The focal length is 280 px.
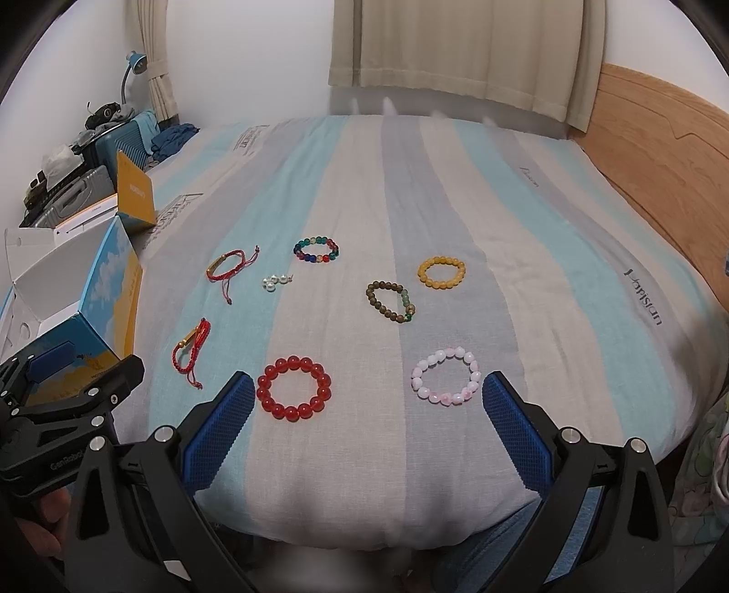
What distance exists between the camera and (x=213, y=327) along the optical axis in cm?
30.9

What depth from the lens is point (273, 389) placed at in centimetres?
26.3

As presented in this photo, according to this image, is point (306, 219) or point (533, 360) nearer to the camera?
point (533, 360)

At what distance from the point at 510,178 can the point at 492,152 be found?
0.232m

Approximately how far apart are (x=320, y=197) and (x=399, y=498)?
54.0 cm

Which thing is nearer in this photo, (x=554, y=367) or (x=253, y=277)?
(x=554, y=367)

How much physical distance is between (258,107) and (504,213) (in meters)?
1.193

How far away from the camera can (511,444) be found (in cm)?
7.9

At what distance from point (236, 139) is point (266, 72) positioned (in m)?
0.390

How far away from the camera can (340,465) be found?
215mm

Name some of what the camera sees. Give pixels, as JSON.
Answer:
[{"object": "wooden headboard", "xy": [660, 151]}, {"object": "red bead bracelet", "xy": [294, 388]}]

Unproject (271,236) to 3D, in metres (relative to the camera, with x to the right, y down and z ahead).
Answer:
(-0.171, -0.101, 0.444)

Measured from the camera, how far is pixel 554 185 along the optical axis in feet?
2.386

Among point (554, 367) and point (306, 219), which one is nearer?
point (554, 367)

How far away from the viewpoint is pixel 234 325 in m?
0.314

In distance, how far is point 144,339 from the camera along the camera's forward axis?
28.6 centimetres

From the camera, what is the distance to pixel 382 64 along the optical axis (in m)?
0.836

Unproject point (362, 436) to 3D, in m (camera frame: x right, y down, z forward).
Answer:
(-0.009, 0.128, 0.235)
